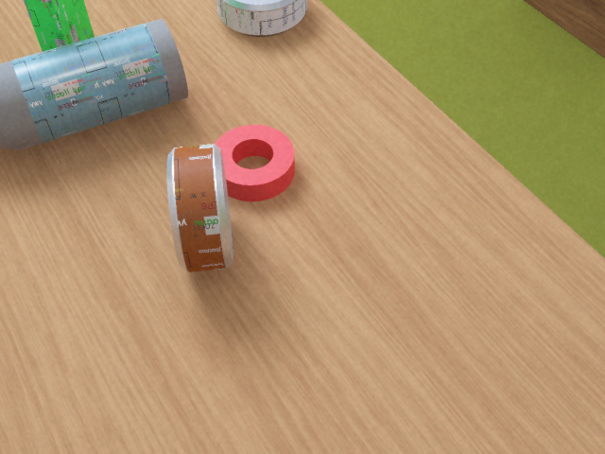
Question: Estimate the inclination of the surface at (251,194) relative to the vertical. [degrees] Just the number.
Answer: 0

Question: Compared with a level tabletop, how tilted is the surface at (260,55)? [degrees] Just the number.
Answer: 0

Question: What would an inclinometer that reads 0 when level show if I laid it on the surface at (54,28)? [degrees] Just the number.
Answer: 90

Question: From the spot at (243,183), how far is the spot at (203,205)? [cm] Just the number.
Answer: 9.0

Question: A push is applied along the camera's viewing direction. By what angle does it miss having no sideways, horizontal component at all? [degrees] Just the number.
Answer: 38

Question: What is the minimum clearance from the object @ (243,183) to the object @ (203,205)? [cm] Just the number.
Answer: 0.9

